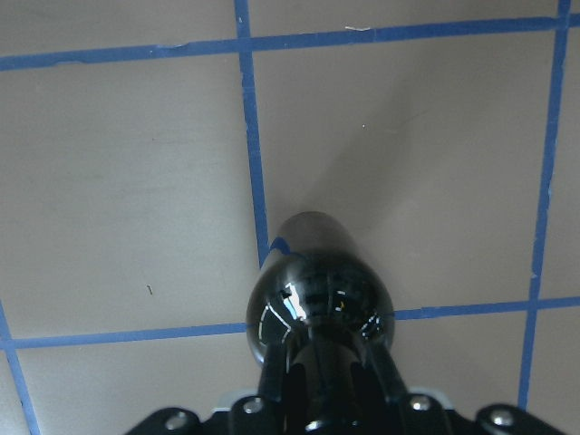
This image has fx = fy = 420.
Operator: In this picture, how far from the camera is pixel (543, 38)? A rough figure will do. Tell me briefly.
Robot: Depth: 317 mm.
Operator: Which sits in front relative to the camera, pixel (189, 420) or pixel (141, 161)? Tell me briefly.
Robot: Pixel (189, 420), I think.
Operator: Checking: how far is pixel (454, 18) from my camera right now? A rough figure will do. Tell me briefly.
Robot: Depth: 312 mm.
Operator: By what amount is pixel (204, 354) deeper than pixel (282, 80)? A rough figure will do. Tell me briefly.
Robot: Something like 67 mm.
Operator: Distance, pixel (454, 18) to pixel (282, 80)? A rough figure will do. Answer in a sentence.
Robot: It comes to 136 mm.
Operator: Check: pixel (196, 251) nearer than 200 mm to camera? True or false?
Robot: False
